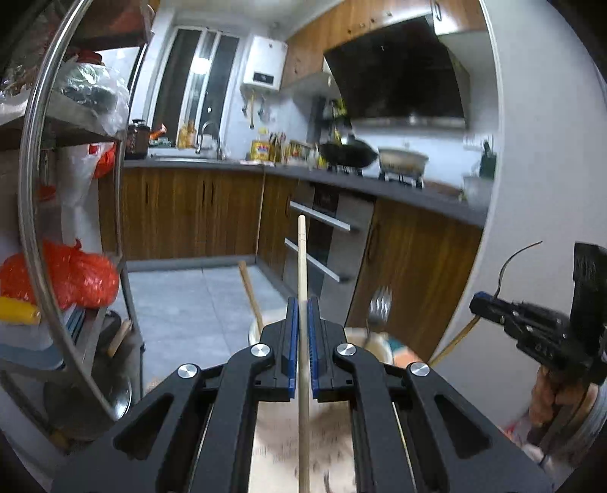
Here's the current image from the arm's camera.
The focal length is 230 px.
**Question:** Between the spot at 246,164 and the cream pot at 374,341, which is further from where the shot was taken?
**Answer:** The spot at 246,164.

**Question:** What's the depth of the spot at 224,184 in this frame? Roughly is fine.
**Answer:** 150 centimetres.

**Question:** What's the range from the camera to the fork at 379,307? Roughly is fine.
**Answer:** 28 centimetres.

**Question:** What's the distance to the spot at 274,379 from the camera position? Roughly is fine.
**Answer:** 7 centimetres.

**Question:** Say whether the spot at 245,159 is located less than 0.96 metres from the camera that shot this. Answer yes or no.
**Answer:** No.

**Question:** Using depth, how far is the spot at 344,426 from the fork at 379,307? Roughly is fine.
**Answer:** 16 centimetres.

